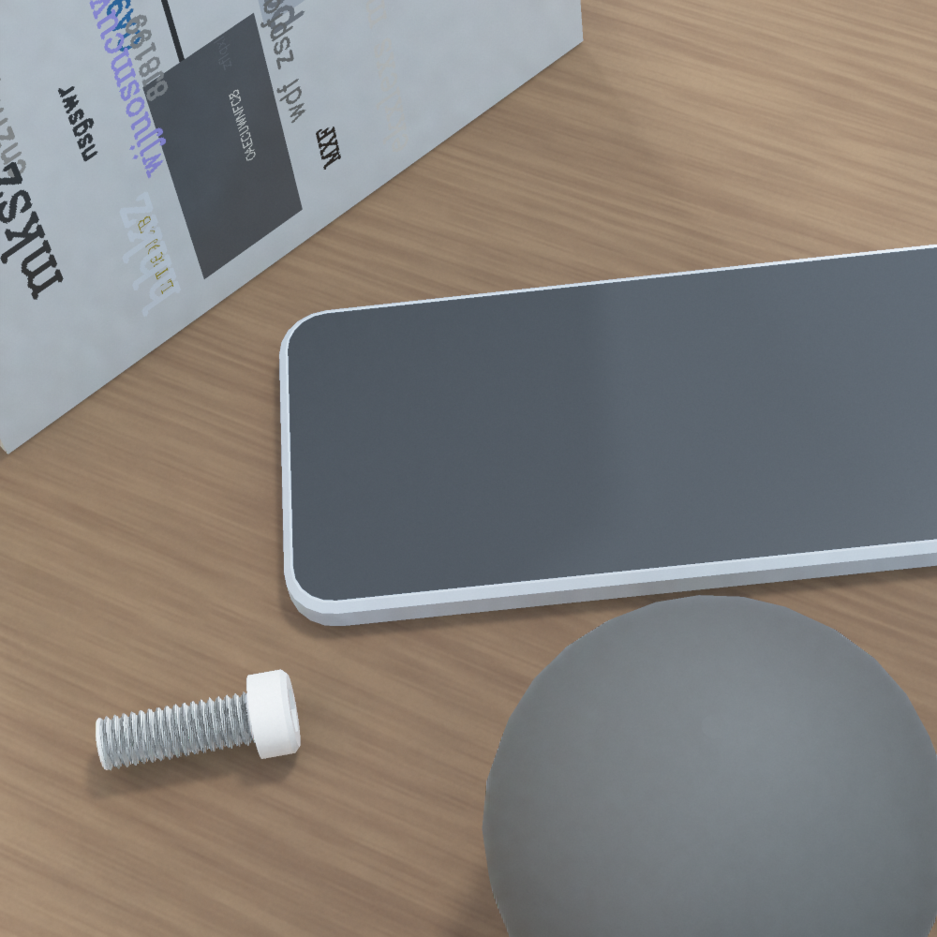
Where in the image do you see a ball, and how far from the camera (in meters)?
[713, 784], 0.316 meters

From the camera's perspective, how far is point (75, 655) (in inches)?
16.58

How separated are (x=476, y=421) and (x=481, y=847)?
87 millimetres

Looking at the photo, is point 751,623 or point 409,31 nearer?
point 751,623

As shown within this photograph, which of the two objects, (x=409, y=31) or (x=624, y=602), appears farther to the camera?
(x=409, y=31)

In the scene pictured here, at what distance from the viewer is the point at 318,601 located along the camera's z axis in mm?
413

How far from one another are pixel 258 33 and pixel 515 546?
109mm

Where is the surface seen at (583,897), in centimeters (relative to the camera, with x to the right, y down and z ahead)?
(1.7, 6.3, 32.2)

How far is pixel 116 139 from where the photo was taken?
1.341ft

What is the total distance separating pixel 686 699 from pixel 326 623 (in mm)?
111

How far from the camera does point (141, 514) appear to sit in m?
0.437

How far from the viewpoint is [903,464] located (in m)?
0.417

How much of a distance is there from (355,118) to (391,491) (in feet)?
0.272

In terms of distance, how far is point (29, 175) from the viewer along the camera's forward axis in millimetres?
399

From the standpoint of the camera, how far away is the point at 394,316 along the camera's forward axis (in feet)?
1.467

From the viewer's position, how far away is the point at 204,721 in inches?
15.66

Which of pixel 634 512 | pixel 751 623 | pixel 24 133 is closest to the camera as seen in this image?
pixel 751 623

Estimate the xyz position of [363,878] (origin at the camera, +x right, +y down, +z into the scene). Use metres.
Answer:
(-0.019, 0.073, 0.391)
